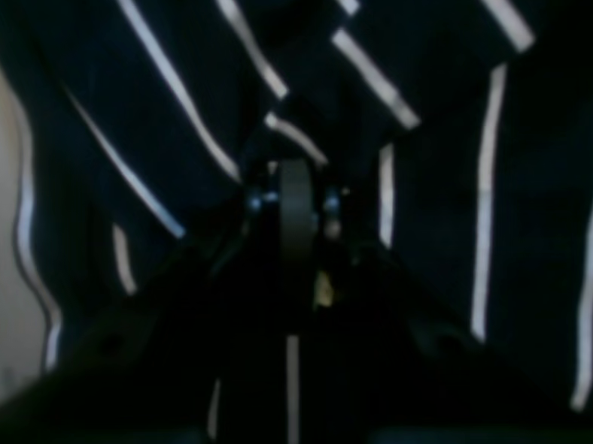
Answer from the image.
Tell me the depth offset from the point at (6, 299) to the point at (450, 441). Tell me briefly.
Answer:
That's about -10 cm.
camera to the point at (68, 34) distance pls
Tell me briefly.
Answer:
I'd estimate 12 cm.
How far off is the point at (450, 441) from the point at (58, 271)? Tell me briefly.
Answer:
Roughly 14 cm.
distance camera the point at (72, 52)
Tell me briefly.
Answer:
That's 12 cm.
